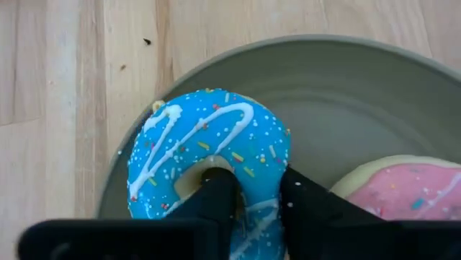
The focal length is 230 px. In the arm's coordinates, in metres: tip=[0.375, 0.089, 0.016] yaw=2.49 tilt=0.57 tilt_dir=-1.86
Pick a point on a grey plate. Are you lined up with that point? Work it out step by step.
Grey plate: pixel (346, 94)
Spot straight below the gripper: (253, 170)
Gap right in the picture ~ 0.046 m
Gap up in the picture ~ 0.037 m
Picture right, in the arm's axes = (cos(yaw), sin(yaw)) = (cos(2.49), sin(2.49)) = (-0.795, 0.606)
Picture up, in the arm's axes = (-sin(yaw), cos(yaw)) = (-0.606, -0.795)
Move = gap right * picture right + gap up * picture up = 0.046 * (-0.795, 0.606) + 0.037 * (-0.606, -0.795) = (-0.059, -0.002) m
Goal = tip + move = (0.375, 0.089) + (-0.059, -0.002) = (0.316, 0.087) m
Length of the move = sqrt((-0.059)**2 + (-0.002)**2) = 0.059 m
Lined up (within 0.02 m)? 0.059 >= 0.02, so no
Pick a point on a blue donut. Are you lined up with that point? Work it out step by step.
Blue donut: pixel (207, 152)
Spot straight below the gripper: (253, 170)
Gap right in the picture ~ -0.013 m
Gap up in the picture ~ 0.007 m
Picture right, in the arm's axes = (cos(yaw), sin(yaw)) = (cos(2.49), sin(2.49)) = (-0.795, 0.606)
Picture up, in the arm's axes = (-sin(yaw), cos(yaw)) = (-0.606, -0.795)
Move = gap right * picture right + gap up * picture up = -0.013 * (-0.795, 0.606) + 0.007 * (-0.606, -0.795) = (0.006, -0.013) m
Goal = tip + move = (0.375, 0.089) + (0.006, -0.013) = (0.381, 0.076) m
Length of the move = sqrt(0.006**2 + (-0.013)**2) = 0.014 m
Lined up (within 0.02 m)? 0.014 < 0.02, so yes
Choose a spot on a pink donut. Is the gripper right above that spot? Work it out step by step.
Pink donut: pixel (404, 191)
Spot straight below the gripper: (253, 170)
Gap right in the picture ~ 0.058 m
Gap up in the picture ~ -0.007 m
Picture right, in the arm's axes = (cos(yaw), sin(yaw)) = (cos(2.49), sin(2.49)) = (-0.795, 0.606)
Picture up, in the arm's axes = (-sin(yaw), cos(yaw)) = (-0.606, -0.795)
Move = gap right * picture right + gap up * picture up = 0.058 * (-0.795, 0.606) + (-0.007) * (-0.606, -0.795) = (-0.042, 0.041) m
Goal = tip + move = (0.375, 0.089) + (-0.042, 0.041) = (0.333, 0.130) m
Length of the move = sqrt((-0.042)**2 + 0.041**2) = 0.059 m
Lined up (within 0.02 m)? 0.059 >= 0.02, so no
